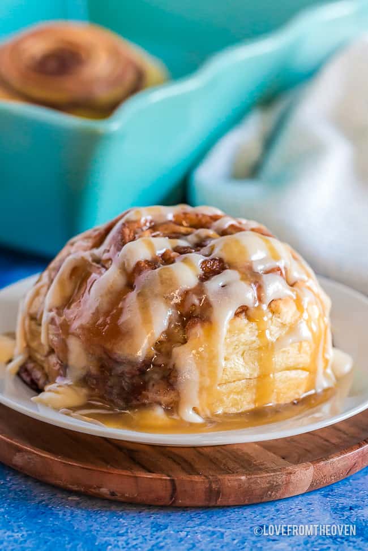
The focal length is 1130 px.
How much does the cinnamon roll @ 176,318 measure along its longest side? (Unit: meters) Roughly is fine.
0.10 meters
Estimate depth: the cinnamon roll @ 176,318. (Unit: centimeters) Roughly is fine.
35 centimeters
